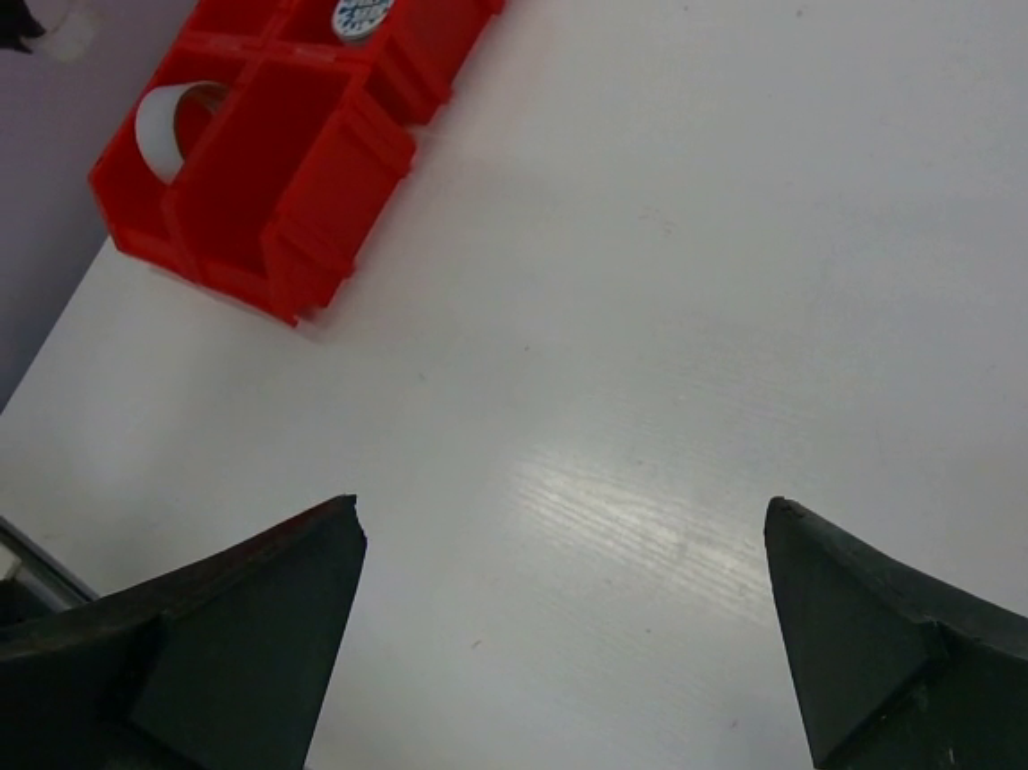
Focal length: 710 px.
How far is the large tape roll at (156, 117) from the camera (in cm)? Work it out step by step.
Physical size ≈ 7.0 cm
Edges: (145, 160), (192, 83)
Size in pixels = √((192 − 145)² + (160 − 83)²) = 90 px
Depth = focal length × physical size ÷ size in pixels = 710 × 7.0 ÷ 90 = 55.2 cm
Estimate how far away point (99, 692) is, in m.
0.070
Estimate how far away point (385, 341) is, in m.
0.486
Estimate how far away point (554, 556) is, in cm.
38.8
